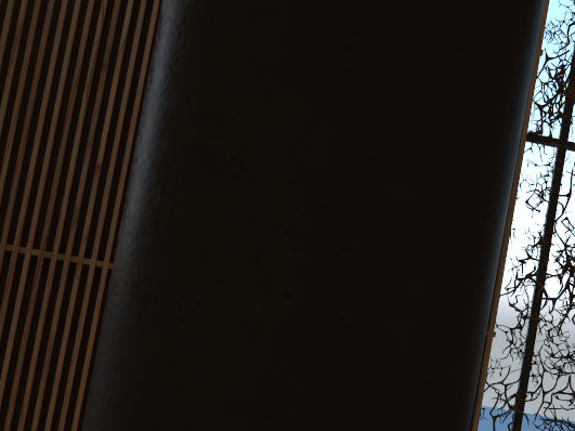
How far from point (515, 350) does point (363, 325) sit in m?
6.37

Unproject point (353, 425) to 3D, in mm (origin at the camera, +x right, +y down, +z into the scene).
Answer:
(42, 134, 610)

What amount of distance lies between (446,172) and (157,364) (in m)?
0.23

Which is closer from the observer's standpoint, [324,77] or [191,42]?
[324,77]

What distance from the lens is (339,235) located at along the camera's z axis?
61 cm

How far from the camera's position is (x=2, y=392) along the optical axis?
19.5 feet

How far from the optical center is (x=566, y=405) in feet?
22.1

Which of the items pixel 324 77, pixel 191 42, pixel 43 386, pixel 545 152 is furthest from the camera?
pixel 545 152

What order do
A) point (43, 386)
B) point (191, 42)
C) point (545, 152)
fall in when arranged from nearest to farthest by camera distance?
point (191, 42) < point (43, 386) < point (545, 152)

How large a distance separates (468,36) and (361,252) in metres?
0.17

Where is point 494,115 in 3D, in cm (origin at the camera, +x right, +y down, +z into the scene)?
(14, -7, 67)

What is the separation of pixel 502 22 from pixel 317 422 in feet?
0.99

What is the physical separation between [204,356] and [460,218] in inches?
7.7

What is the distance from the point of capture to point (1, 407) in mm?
5975

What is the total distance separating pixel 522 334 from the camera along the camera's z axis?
6.74m

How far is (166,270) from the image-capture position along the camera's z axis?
0.64m

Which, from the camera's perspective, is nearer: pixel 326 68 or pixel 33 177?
pixel 326 68

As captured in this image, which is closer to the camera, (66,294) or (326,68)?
(326,68)

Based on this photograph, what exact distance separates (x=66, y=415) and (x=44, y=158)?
1598 mm

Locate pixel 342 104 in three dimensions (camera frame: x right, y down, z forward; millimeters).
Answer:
(36, -71, 620)

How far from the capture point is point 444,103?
64 cm

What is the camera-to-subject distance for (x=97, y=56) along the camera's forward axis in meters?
6.18

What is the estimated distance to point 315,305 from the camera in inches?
24.0
